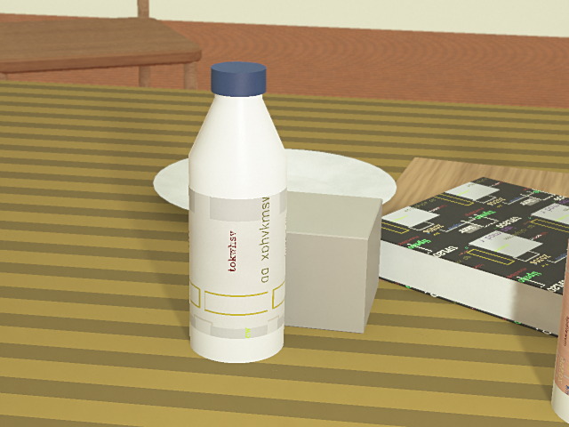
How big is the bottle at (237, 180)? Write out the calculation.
Actual span: about 16.8 cm
Edges: (237, 61), (237, 362)
Span in pixels = 362 - 61 = 301 px
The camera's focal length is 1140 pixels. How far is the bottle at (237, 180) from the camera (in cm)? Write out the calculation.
Depth = focal length * actual span / span in pixels = 1140 * 16.8 / 301 = 63.6 cm
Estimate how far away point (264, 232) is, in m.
0.62
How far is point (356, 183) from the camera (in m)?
0.93
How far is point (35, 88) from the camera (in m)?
1.27
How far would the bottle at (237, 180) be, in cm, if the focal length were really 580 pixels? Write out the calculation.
Depth = focal length * actual span / span in pixels = 580 * 16.8 / 301 = 32.4 cm
